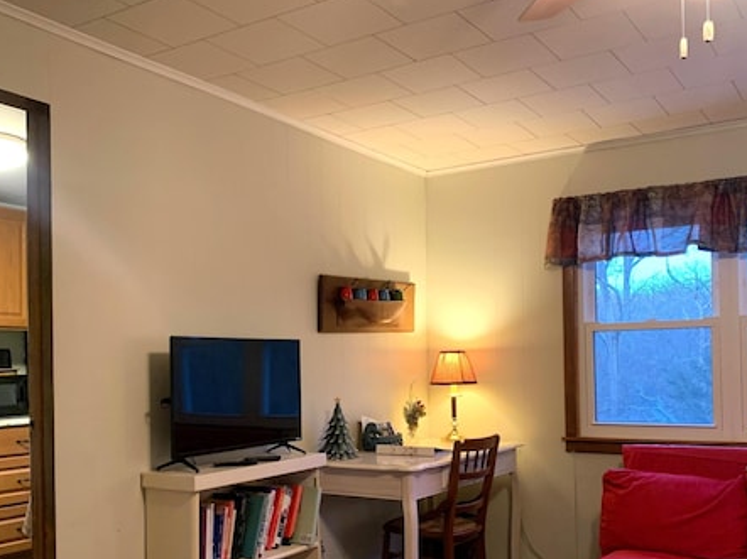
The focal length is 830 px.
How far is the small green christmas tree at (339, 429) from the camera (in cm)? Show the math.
Endpoints: (334, 400), (355, 456)
Physical size ~ 28.8 cm
Size in pixels = sqrt((355 - 334)**2 + (456 - 400)**2) = 60 px
Depth = focal length * physical size / size in pixels = 830 * 28.8 / 60 = 398.4 cm
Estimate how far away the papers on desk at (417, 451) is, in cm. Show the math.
Endpoints: (375, 450), (450, 452)
Physical size ~ 36.1 cm
Size in pixels = sqrt((450 - 375)**2 + (452 - 450)**2) = 75 px
Depth = focal length * physical size / size in pixels = 830 * 36.1 / 75 = 399.5 cm
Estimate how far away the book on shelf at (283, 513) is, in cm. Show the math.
Endpoints: (287, 485), (278, 547)
Physical size ~ 25.8 cm
Size in pixels = sqrt((287 - 278)**2 + (547 - 485)**2) = 63 px
Depth = focal length * physical size / size in pixels = 830 * 25.8 / 63 = 339.9 cm
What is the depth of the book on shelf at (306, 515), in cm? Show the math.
Endpoints: (314, 478), (303, 544)
Physical size ~ 28.8 cm
Size in pixels = sqrt((314 - 303)**2 + (544 - 478)**2) = 67 px
Depth = focal length * physical size / size in pixels = 830 * 28.8 / 67 = 356.8 cm
